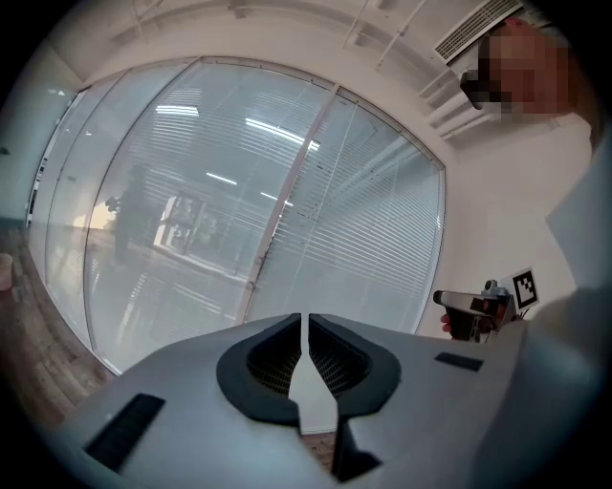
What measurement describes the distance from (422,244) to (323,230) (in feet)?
2.259

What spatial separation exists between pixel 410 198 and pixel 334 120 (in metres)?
0.655

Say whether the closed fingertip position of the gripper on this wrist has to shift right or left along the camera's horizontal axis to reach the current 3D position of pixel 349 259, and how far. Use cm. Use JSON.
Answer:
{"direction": "right", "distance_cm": 19.4}

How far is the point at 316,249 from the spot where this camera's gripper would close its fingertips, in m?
0.528

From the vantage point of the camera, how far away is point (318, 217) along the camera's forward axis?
641 mm

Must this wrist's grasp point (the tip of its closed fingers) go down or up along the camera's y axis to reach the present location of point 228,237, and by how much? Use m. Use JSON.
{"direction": "up", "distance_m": 0.083}

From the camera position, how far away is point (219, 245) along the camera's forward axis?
528 millimetres

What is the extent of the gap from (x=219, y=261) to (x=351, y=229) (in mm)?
601

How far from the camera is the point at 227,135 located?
53.2 centimetres

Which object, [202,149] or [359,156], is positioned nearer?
[202,149]

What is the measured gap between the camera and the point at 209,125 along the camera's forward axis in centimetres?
50.9

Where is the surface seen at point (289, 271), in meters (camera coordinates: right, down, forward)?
(-0.076, 0.116, 0.606)

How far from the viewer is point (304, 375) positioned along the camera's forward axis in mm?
608

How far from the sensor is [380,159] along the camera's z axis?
0.727 metres

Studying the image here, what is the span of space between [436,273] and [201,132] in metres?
1.653

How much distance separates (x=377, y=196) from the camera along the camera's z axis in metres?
0.715

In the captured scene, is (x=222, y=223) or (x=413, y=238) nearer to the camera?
(x=222, y=223)

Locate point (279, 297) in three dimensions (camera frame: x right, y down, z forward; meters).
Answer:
(-0.118, 0.228, 0.594)

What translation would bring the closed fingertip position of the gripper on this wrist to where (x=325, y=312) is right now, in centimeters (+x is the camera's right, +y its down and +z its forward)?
(7.9, 26.8, 52.9)

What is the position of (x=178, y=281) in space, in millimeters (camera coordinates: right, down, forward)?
(-544, 155, 481)

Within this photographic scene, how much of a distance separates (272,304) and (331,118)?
101.3 cm

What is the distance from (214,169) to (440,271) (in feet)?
4.915

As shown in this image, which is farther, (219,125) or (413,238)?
(413,238)

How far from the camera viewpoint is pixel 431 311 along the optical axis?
811 millimetres

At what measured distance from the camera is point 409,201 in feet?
2.528
